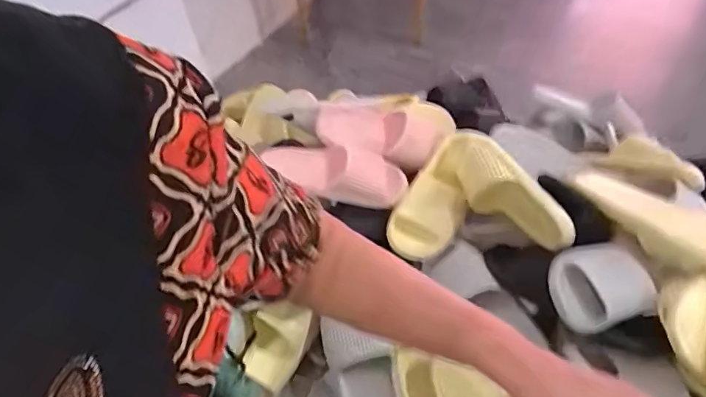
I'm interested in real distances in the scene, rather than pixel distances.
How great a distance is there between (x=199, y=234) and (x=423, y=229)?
2.040 ft

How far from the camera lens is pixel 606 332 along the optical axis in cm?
65.1

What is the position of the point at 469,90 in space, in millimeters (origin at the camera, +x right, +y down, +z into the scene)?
(281, -262, 1123)

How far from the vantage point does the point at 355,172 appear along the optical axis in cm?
85.4

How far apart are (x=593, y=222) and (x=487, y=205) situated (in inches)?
6.46

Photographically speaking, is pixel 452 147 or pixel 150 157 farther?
pixel 452 147

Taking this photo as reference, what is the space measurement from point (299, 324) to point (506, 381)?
0.577m

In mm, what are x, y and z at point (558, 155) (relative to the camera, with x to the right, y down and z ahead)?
(383, -81, 866)

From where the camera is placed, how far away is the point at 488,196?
2.554ft

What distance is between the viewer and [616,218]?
715mm

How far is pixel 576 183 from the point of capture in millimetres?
761

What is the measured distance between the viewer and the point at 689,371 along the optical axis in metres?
0.585

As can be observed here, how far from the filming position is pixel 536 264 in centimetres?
76.8

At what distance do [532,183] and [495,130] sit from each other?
7.10 inches

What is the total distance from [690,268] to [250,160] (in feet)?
2.258

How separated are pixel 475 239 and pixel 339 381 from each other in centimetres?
35.6

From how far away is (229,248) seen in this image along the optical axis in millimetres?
275

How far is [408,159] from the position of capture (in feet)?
2.828

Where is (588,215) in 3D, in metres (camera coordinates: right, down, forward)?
(0.374, 0.027, 0.737)

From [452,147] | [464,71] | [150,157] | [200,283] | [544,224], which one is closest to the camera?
[150,157]

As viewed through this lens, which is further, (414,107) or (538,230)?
(414,107)

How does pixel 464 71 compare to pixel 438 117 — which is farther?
pixel 464 71

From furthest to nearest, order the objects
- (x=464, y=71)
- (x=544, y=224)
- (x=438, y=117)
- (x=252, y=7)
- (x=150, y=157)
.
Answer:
(x=464, y=71) > (x=252, y=7) > (x=438, y=117) > (x=544, y=224) > (x=150, y=157)
